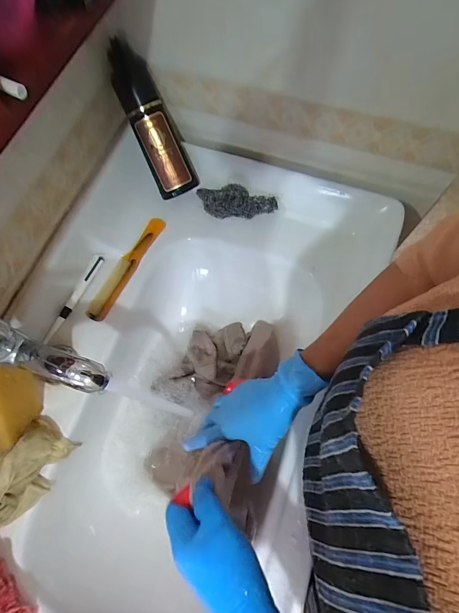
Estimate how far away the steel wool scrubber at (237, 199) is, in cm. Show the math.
Opposite edges: (201, 201), (277, 201)
Real size ≈ 12.7 cm
Apparent size = 277 - 201 = 76 px
Focal length ≈ 340 px
Depth = focal length · real size / apparent size = 340 · 12.7 / 76 = 56.8 cm
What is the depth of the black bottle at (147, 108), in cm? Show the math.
Opposite edges: (112, 37), (183, 194)
Real size ≈ 26.8 cm
Apparent size = √((183 - 112)² + (194 - 37)²) = 172 px
Depth = focal length · real size / apparent size = 340 · 26.8 / 172 = 53.0 cm
